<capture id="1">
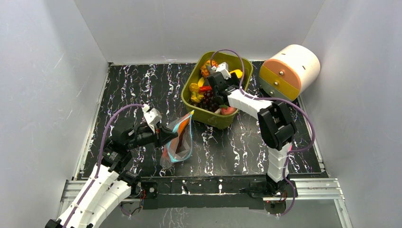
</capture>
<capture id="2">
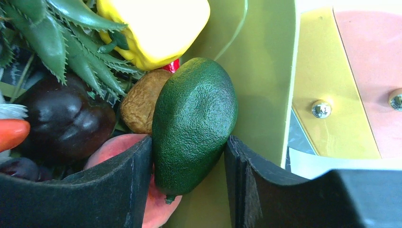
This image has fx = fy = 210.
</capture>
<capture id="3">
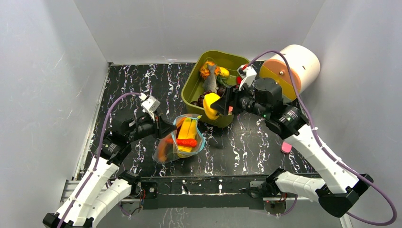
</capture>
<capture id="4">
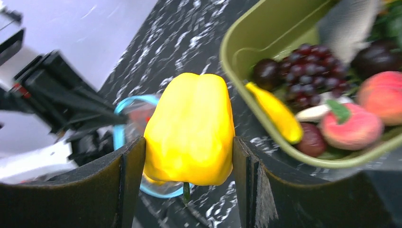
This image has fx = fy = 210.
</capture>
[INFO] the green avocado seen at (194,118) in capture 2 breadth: 4.9 cm
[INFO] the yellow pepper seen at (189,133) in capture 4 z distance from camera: 13.6 cm
